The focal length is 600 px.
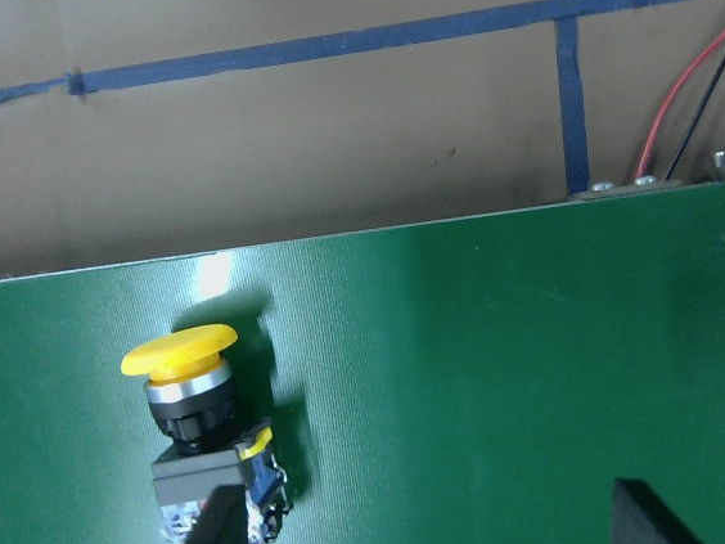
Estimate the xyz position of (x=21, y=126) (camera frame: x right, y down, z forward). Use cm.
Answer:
(-17.4, -7.4, 31.1)

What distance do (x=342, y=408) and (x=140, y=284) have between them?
0.295ft

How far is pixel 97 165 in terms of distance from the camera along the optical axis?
30.5cm

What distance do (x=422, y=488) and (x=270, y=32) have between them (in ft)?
0.707

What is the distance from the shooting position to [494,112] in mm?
273

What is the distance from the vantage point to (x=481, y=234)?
0.684 feet

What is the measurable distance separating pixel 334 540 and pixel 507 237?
0.425 feet

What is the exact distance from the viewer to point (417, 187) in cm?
28.1

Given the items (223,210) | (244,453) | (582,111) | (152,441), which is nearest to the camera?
(244,453)

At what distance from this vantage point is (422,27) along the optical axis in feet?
0.906

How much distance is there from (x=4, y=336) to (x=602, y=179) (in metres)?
0.261

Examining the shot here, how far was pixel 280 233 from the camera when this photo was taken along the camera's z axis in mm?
293

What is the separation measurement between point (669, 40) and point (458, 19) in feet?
0.305

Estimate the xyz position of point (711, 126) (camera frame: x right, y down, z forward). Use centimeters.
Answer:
(15.4, -6.4, 25.9)

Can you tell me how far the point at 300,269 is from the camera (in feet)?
0.723

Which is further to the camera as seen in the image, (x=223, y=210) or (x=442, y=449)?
(x=223, y=210)

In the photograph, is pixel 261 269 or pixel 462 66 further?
pixel 462 66

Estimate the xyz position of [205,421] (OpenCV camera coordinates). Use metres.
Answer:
(-0.056, 0.053, 0.212)

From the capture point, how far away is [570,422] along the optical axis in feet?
0.683

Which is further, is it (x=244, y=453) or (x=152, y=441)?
(x=152, y=441)

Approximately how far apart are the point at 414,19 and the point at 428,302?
0.142 metres

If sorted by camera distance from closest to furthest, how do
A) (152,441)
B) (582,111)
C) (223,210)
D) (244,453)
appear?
(244,453) → (152,441) → (582,111) → (223,210)

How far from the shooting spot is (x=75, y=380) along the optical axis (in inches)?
9.36
